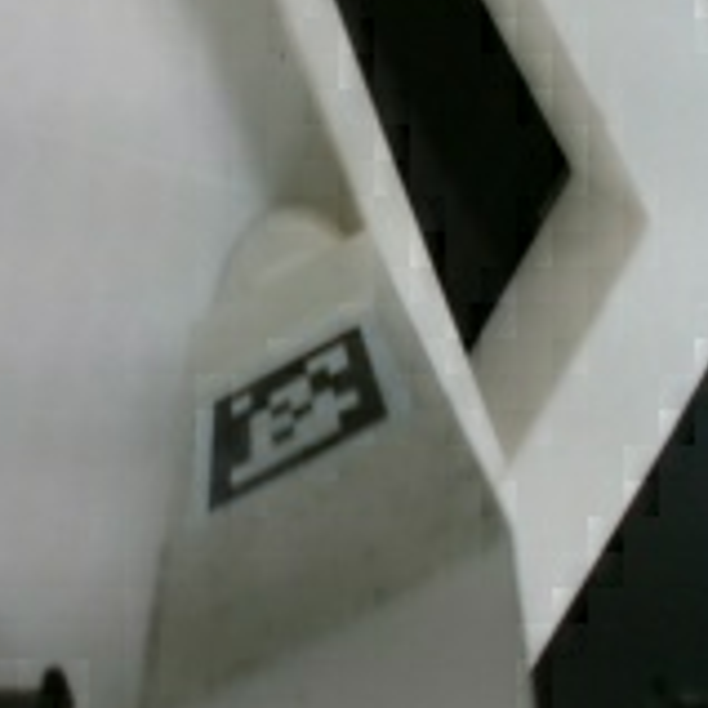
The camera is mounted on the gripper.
1. From where this photo was taken, how far away is the spot at 705,456, in centimetres? Answer in JSON.
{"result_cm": 16.5}
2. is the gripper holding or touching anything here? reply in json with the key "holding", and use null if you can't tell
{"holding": null}
3. From the camera, how far is the spot @ 6,233, in centimetres? Answer in JSON.
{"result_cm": 12.8}
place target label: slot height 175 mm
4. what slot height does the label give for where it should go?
175 mm
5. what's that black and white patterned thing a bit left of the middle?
a square fiducial marker tag
6. Is the separation between the spot at 20,523 and the camera under 22 cm? Answer in JSON.
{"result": true}
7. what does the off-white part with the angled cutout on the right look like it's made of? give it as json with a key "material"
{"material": "plastic"}
